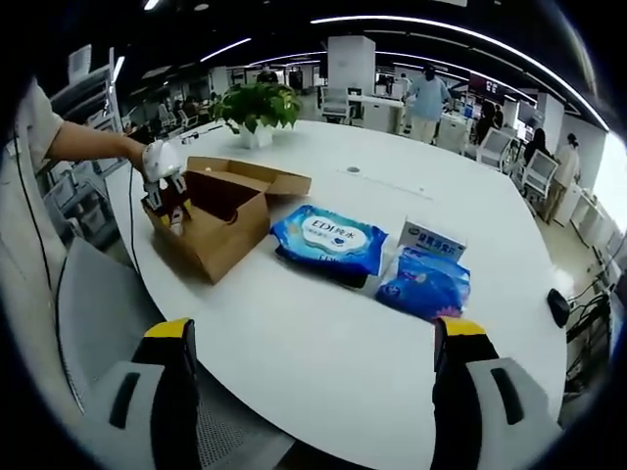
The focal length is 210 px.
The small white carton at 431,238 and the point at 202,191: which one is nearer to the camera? I'd say the small white carton at 431,238.
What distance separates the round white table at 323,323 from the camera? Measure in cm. The round white table at 323,323 sits about 25.8 cm away.
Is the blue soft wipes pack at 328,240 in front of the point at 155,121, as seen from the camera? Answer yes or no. Yes
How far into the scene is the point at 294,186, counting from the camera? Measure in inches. Approximately 16.1 in.
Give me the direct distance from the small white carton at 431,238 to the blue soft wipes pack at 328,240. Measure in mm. Around 171 mm, point to point.
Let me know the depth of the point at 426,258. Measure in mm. 257 mm.
